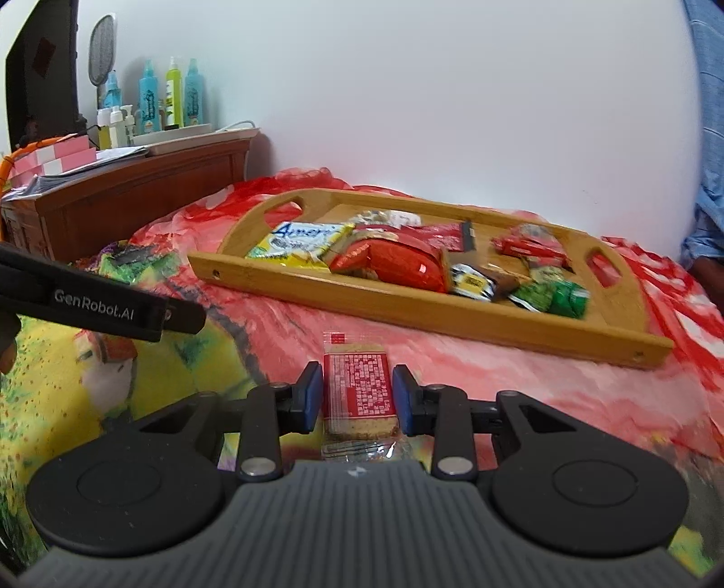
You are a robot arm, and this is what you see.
Prompt: Please verify whether the lens is less than 79 millimeters from the bed located at 521,376. (yes/no)
Response: No.

Prompt: Which has the larger depth value, the point at 176,423 or the point at 528,363?
Response: The point at 528,363.

Prompt: How much more distant from the viewpoint is the point at 400,102 than the point at 534,327?
Response: 390 millimeters.

Prompt: does the point at 371,55 exceed 1000 millimeters in distance from the camera
(yes/no)
Response: No.

